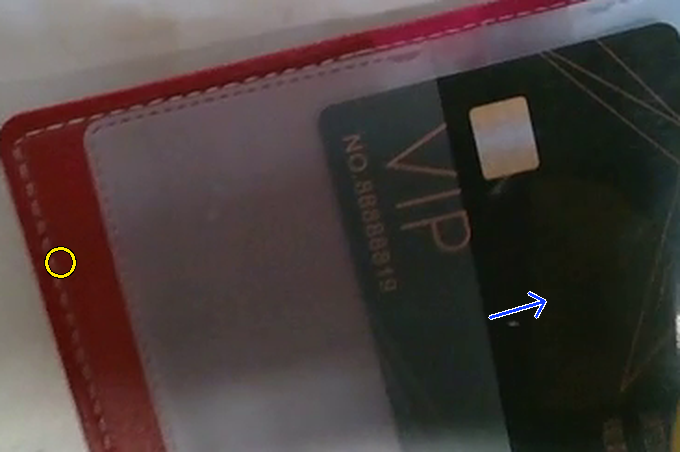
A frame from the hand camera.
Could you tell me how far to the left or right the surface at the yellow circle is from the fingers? Left: 39 mm.
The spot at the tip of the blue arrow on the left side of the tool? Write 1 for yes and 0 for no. 0
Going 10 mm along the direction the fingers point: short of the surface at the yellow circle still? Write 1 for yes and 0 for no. 1
